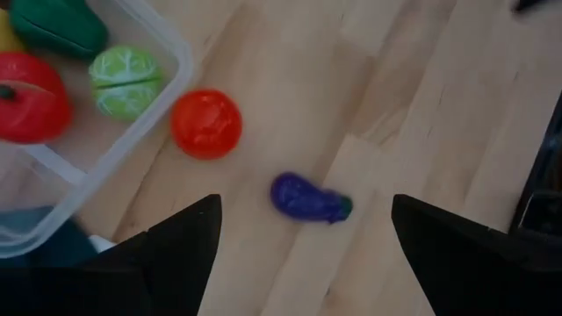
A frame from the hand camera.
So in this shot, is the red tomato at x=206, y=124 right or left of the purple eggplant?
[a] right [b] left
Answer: [b] left
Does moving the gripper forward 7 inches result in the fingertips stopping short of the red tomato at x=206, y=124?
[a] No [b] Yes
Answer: [a] No
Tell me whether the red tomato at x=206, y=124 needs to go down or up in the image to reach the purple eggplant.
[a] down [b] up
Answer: [a] down
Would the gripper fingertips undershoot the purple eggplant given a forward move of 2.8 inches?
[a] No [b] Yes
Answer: [b] Yes
